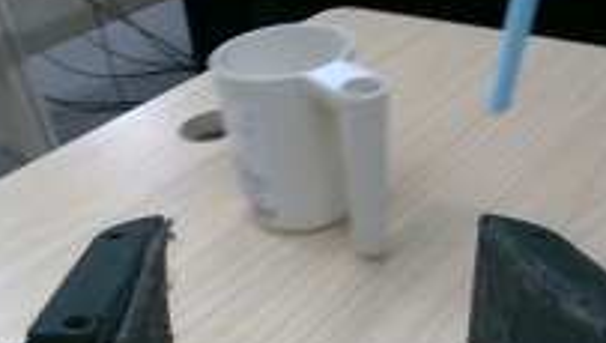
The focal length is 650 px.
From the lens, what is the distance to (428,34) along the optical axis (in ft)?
1.928

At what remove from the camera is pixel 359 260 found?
1.123 ft

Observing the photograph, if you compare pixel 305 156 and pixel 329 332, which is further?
pixel 305 156

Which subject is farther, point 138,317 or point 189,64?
point 189,64

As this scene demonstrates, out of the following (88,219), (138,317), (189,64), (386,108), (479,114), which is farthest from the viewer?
(189,64)

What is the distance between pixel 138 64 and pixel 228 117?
6.292ft

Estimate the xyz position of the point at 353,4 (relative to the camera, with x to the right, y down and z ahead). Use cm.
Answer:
(9.6, -32.1, 128.5)

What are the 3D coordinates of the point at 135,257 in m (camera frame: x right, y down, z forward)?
(-0.024, 0.012, 0.089)

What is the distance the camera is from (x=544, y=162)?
0.400 meters

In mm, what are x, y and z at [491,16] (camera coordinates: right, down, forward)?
(304, -251, 1089)

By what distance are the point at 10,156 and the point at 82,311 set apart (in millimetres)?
1909

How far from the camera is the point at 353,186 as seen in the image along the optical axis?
315mm

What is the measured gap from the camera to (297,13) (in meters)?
1.377

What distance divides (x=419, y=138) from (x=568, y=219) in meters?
0.119

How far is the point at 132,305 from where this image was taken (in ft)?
0.268

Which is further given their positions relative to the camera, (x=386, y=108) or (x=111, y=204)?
(x=111, y=204)

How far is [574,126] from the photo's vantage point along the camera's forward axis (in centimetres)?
43.1

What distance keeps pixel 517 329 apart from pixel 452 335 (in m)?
0.213

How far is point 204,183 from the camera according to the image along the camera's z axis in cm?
42.4

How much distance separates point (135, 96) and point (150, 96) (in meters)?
0.048

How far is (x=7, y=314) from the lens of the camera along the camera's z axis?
33.5 cm

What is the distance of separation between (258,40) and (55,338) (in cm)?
31.6

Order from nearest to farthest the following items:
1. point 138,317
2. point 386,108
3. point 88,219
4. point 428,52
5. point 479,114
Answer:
point 138,317 < point 386,108 < point 88,219 < point 479,114 < point 428,52
